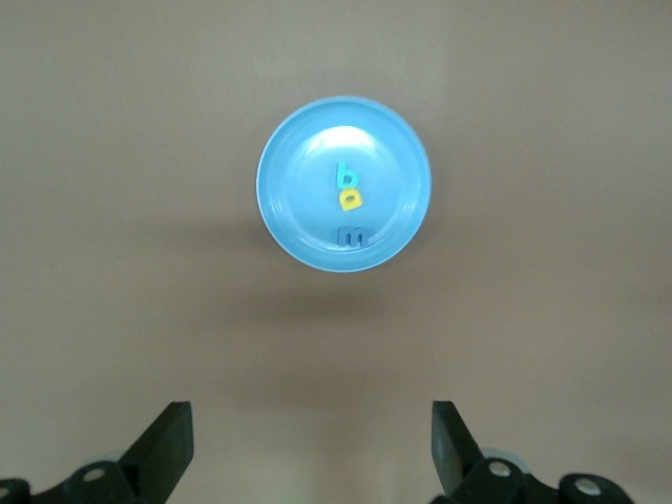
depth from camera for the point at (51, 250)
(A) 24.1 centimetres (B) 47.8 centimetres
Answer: (B) 47.8 centimetres
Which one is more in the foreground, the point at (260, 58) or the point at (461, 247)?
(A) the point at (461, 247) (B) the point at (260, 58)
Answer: (B) the point at (260, 58)
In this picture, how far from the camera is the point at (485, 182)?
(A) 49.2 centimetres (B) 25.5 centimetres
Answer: (A) 49.2 centimetres
